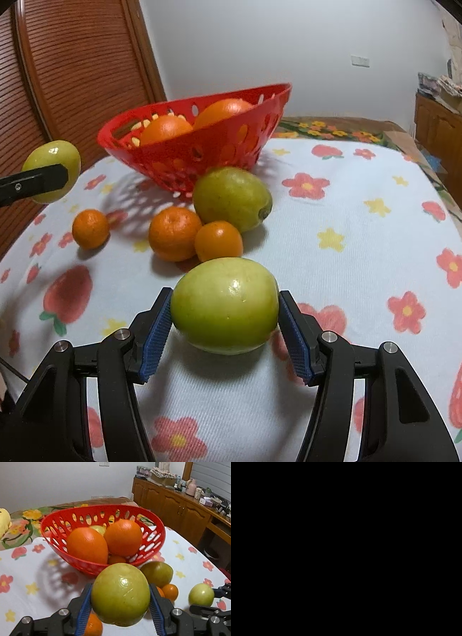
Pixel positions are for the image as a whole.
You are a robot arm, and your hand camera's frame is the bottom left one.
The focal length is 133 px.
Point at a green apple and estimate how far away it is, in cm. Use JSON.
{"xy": [120, 595], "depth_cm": 8.8}
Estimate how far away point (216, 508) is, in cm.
120.5
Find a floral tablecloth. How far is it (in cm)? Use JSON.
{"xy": [14, 603], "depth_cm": 17.2}
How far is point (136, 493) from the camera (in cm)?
216.0
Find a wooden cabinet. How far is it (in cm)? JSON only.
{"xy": [176, 505], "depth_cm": 148.4}
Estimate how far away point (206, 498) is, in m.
1.197
